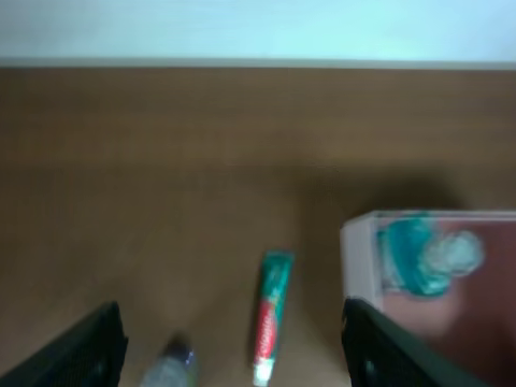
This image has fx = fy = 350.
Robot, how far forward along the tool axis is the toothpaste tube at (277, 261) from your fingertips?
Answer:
278 mm
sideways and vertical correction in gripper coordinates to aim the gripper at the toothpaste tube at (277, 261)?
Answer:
50 mm right; 191 mm down
